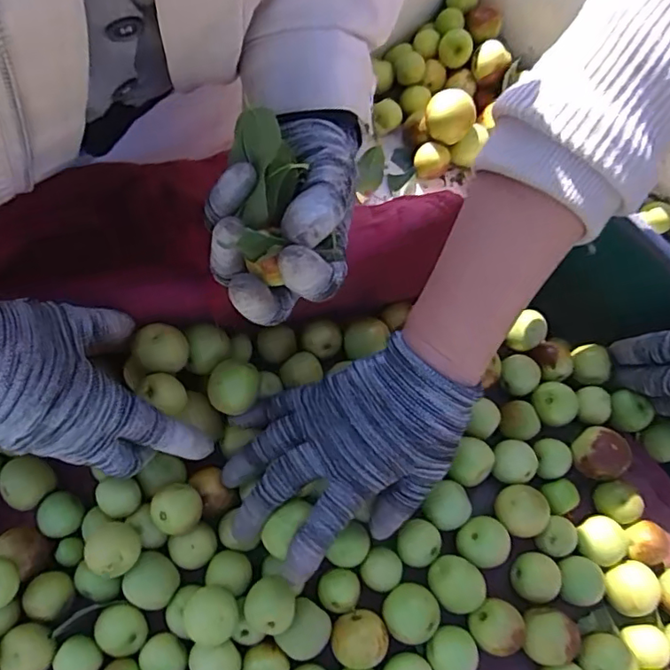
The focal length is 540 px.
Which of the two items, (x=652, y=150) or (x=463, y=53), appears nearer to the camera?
(x=652, y=150)

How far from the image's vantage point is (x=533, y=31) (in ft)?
1.702

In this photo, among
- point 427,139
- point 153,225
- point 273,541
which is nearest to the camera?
point 273,541

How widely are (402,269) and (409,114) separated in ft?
0.613

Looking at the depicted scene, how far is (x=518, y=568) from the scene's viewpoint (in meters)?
0.374

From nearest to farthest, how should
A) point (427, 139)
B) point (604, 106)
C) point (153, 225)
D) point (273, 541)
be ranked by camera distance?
point (604, 106)
point (273, 541)
point (153, 225)
point (427, 139)

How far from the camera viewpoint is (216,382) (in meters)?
0.350

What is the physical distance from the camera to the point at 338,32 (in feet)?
1.017

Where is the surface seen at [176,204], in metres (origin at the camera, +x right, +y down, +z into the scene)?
(-0.120, -0.097, 0.411)

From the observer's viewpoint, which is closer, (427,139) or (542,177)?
(542,177)

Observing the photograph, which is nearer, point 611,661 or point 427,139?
point 611,661

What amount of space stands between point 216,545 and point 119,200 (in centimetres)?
25.2

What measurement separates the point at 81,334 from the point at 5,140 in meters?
0.099

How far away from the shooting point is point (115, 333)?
310mm

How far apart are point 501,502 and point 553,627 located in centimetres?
8.4

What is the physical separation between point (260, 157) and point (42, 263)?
0.540 feet

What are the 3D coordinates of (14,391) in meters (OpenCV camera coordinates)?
(-0.151, 0.027, 0.243)

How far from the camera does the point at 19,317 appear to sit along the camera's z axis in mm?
252

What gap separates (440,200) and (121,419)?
0.253 metres

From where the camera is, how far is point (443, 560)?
357mm

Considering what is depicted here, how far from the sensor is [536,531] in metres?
0.377

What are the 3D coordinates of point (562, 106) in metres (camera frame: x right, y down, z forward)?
(0.110, -0.110, 0.289)

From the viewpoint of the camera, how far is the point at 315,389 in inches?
14.07
